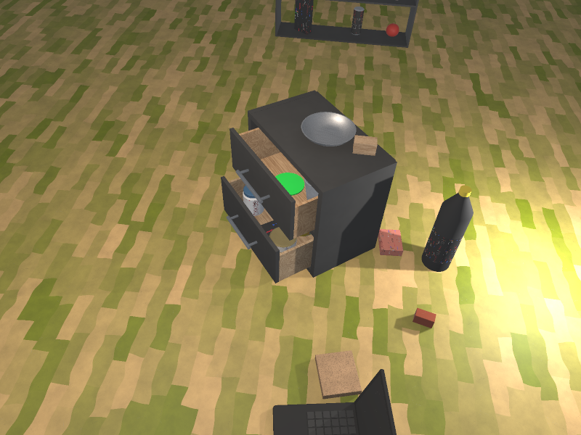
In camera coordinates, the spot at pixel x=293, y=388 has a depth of 3.8 feet.
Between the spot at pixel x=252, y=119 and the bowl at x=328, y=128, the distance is 0.7 feet.
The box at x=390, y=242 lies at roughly 4.8 feet from the camera.
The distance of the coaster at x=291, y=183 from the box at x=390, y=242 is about 1.2 feet.
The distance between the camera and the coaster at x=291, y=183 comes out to 4.6 feet.
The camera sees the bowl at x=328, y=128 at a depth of 4.3 feet.
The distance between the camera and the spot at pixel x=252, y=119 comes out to 4.5 feet.
